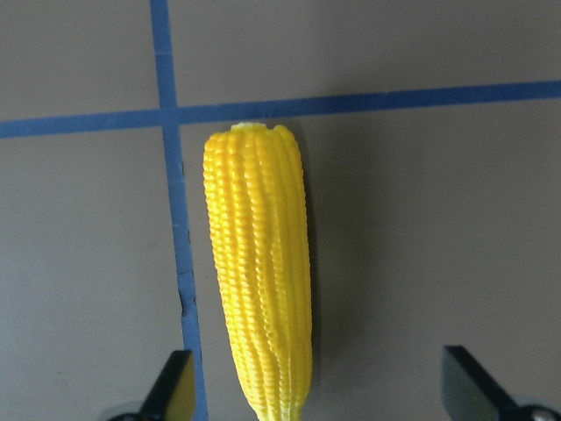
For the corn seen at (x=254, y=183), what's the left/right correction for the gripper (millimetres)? Approximately 26 mm left.
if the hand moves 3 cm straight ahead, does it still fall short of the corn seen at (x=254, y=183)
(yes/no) yes
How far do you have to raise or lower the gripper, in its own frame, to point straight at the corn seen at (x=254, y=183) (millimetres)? Move 67 mm up.
